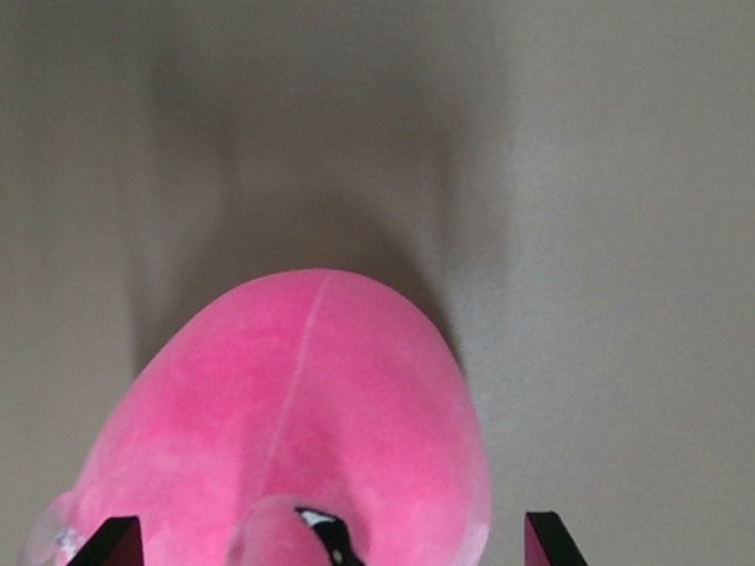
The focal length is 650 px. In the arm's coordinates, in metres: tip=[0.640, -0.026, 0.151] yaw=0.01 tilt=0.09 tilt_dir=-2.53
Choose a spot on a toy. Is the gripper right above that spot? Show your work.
Toy: pixel (308, 421)
Spot straight below the gripper: (344, 484)
Gap right in the picture ~ -0.012 m
Gap up in the picture ~ 0.014 m
Picture right, in the arm's axes = (cos(yaw), sin(yaw)) = (cos(0.01), sin(0.01)) = (1.000, 0.010)
Picture up, in the arm's axes = (-sin(yaw), cos(yaw)) = (-0.010, 1.000)
Move = gap right * picture right + gap up * picture up = -0.012 * (1.000, 0.010) + 0.014 * (-0.010, 1.000) = (-0.012, 0.014) m
Target = tip + move = (0.640, -0.026) + (-0.012, 0.014) = (0.628, -0.012) m
Distance to move = sqrt((-0.012)**2 + 0.014**2) = 0.018 m
Lined up (within 0.02 m)? 0.018 < 0.02, so yes
